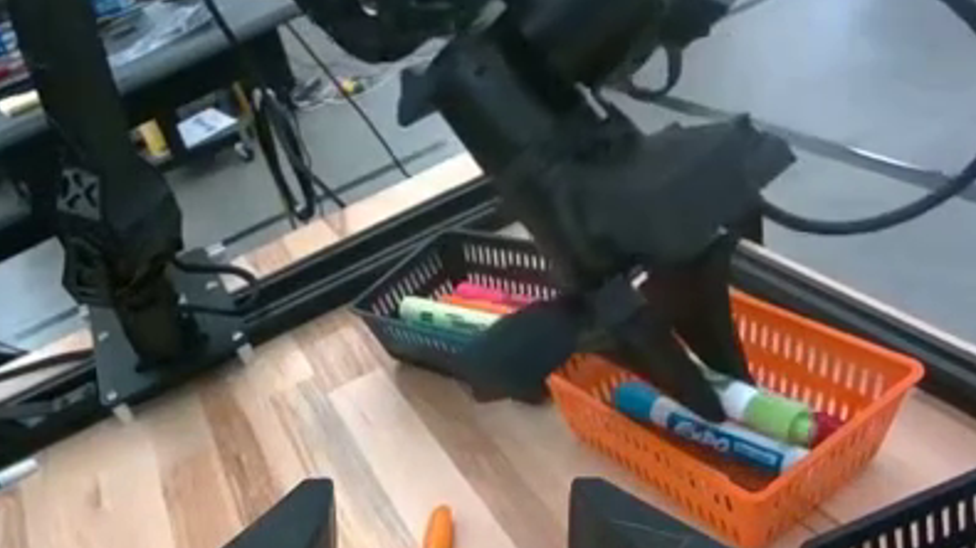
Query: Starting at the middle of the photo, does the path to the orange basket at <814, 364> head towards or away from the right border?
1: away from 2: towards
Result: 2
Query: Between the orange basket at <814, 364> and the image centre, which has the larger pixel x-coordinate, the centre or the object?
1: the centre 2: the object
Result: 2
